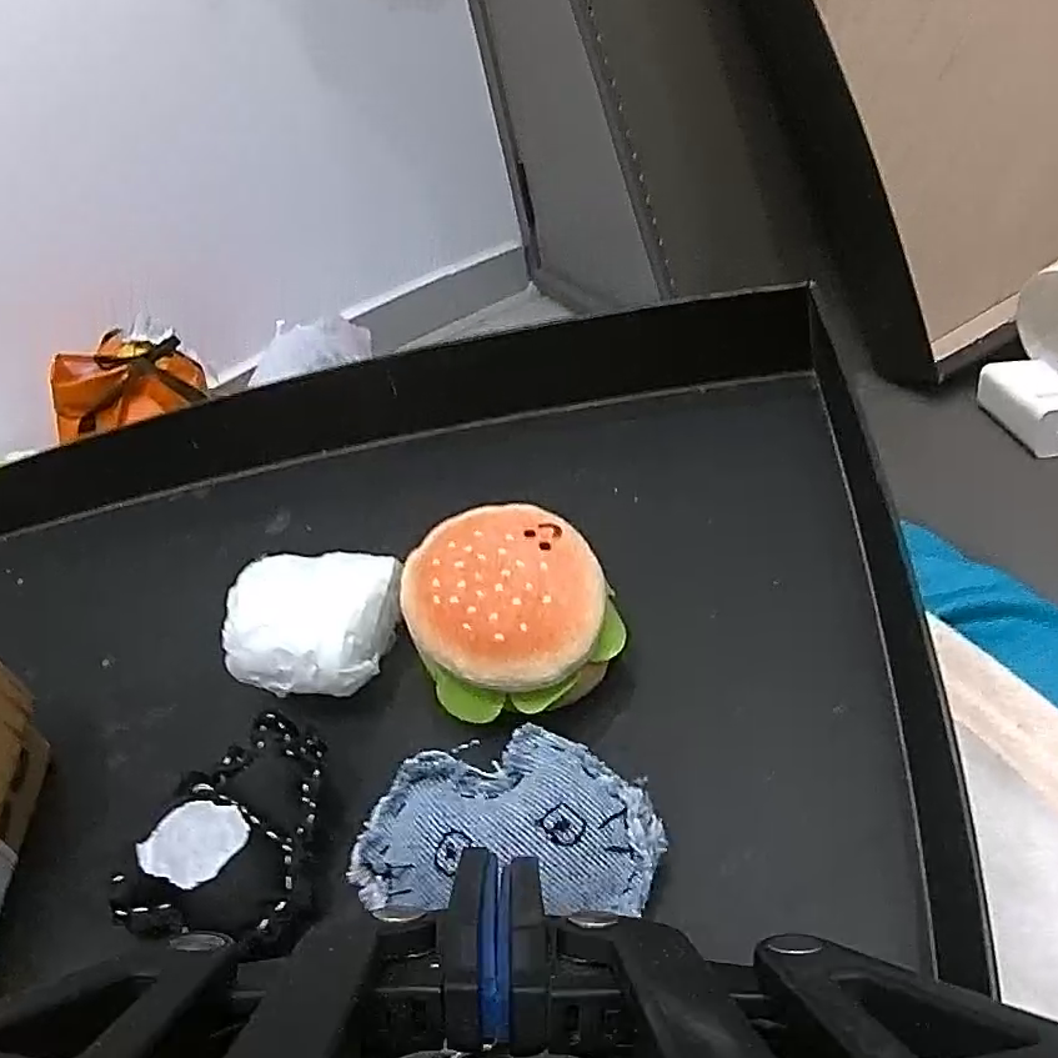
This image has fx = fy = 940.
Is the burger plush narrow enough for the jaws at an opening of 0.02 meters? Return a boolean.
False
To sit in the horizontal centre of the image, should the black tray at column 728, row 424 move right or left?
left
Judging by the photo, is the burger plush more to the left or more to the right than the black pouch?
right
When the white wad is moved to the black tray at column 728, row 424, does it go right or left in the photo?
right
